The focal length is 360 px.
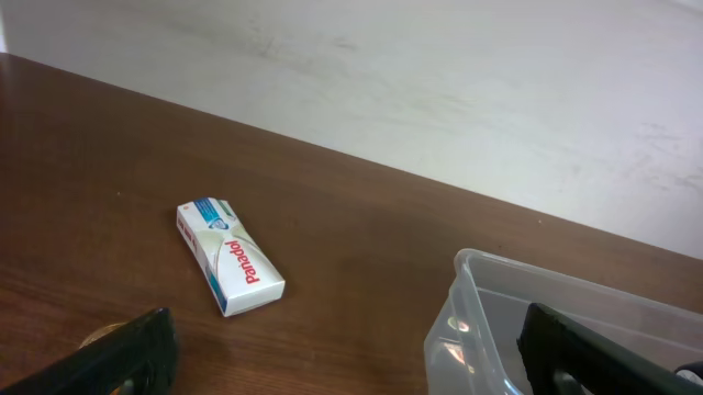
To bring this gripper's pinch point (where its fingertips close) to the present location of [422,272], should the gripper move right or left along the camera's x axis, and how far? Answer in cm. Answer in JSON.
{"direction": "right", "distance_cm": 7.9}

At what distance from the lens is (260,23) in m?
0.528

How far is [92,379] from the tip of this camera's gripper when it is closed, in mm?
56

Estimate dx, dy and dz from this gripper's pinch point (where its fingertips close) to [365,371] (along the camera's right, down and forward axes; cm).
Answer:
(1.0, 10.1, 18.1)

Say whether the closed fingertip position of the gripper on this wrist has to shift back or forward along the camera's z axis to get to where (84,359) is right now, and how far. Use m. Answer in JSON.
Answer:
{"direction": "back", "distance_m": 0.029}

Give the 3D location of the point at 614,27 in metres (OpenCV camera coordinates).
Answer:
(0.383, -0.250, 0.517)

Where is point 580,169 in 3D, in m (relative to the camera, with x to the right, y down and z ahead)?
(0.401, -0.051, 0.625)

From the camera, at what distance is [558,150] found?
2.000 feet

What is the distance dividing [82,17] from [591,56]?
30.30 inches

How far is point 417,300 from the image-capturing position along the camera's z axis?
364 mm

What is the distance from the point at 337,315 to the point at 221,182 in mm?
226

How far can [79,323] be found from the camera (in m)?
0.240

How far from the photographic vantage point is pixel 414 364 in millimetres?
294

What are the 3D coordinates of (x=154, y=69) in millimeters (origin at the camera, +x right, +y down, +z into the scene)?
(-316, -205, 563)

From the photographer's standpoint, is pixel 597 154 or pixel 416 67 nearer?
pixel 416 67

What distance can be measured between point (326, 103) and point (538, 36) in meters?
0.335

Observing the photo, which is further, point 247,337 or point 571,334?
point 247,337

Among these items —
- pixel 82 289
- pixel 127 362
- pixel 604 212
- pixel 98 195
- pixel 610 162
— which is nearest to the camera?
pixel 127 362

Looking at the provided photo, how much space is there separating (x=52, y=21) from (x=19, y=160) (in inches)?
12.27

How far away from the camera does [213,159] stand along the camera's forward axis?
18.61 inches

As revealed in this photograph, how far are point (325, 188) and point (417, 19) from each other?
0.928ft

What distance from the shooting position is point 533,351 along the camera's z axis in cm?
9.0

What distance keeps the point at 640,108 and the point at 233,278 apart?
2.183ft

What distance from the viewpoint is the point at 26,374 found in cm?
20.7

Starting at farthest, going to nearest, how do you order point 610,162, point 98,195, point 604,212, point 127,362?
point 604,212 → point 610,162 → point 98,195 → point 127,362

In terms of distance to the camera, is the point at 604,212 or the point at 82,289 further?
the point at 604,212

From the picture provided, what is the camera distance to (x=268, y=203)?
42.8 centimetres
